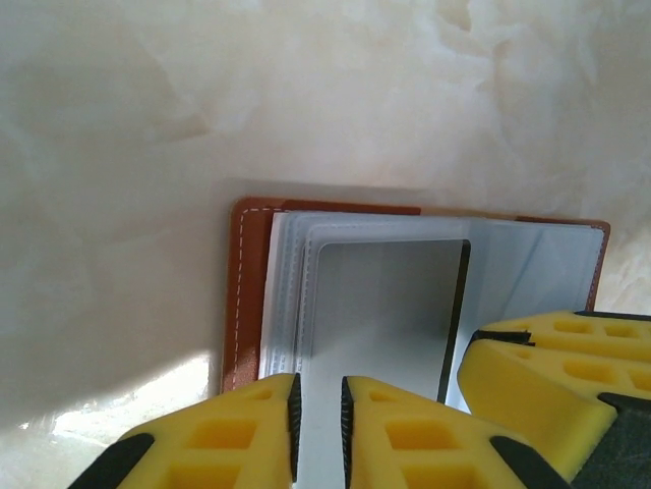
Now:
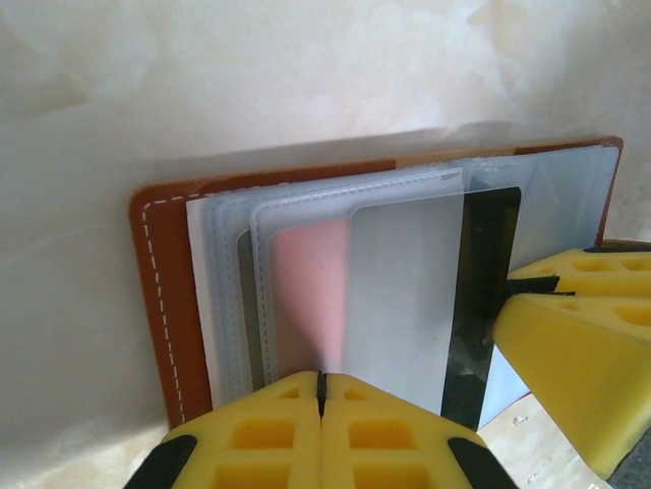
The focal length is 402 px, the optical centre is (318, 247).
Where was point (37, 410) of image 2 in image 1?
[137, 364]
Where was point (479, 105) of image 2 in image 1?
[485, 153]
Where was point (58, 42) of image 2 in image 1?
[196, 93]
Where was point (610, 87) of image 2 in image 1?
[593, 145]
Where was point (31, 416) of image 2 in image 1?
[132, 368]
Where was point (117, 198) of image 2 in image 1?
[217, 203]
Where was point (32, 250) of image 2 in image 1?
[155, 236]
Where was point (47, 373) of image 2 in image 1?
[148, 334]
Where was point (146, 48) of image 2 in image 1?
[251, 99]
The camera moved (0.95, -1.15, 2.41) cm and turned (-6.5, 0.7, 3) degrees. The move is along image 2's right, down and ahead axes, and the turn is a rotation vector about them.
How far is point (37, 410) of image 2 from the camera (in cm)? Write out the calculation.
Match in image 1: (137, 364)
Lens distortion: small
Corrected for the turn = (137, 364) rotated by (6.5, -0.7, -3) degrees = (141, 326)
Shift in x = 141 - 37 = 104 px
Pixels from centre = 141 - 318 = -177 px
Depth = (focal length * move right - pixels from centre * move ahead) / shift = (402 * 0.95 - (-177) * 2.41) / 104 = (381.9 - (-426.57)) / 104 = 808.47 / 104 = 7.8 cm
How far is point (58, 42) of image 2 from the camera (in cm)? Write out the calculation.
Match in image 1: (196, 93)
Lens distortion: small
Corrected for the turn = (196, 93) rotated by (6.5, -0.7, -3) degrees = (175, 45)
Shift in x = 175 - 58 = 117 px
Pixels from centre = 175 - 318 = -143 px
Depth = (focal length * move right - pixels from centre * move ahead) / shift = (402 * 0.95 - (-143) * 2.41) / 117 = (381.9 - (-344.63)) / 117 = 726.53 / 117 = 6.2 cm
